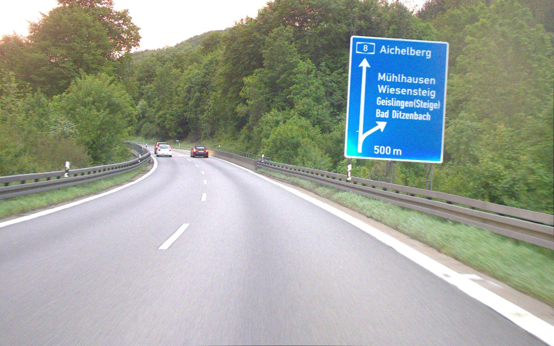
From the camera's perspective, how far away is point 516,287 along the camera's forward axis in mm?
12186

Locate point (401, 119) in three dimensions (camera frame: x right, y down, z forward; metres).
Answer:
(5.76, -2.27, 44.95)

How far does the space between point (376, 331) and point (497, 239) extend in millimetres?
7333

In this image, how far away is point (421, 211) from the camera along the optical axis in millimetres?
23939

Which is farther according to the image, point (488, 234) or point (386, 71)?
point (386, 71)

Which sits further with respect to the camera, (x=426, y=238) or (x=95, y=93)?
(x=95, y=93)

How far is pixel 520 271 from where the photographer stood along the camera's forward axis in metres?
12.7

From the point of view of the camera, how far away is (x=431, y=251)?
16.6 m

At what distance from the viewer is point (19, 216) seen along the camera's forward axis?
2416 cm

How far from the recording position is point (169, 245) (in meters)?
16.9

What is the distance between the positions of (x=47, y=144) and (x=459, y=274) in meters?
34.4

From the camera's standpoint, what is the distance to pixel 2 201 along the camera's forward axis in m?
24.9

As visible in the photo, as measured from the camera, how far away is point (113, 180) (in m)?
44.5

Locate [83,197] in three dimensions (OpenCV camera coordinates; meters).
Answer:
(-6.63, 0.95, 34.19)

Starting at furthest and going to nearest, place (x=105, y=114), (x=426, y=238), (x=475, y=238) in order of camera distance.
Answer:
1. (x=105, y=114)
2. (x=426, y=238)
3. (x=475, y=238)

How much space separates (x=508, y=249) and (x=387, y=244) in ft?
13.3

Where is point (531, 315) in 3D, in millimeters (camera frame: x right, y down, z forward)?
(2560, 1449, 9885)

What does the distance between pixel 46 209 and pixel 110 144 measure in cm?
4249

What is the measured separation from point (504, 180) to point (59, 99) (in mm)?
44784

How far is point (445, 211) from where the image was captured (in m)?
21.2

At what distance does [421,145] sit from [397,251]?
2892cm

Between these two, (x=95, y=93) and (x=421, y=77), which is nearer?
(x=421, y=77)

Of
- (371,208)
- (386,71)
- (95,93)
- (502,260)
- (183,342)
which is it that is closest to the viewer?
(183,342)
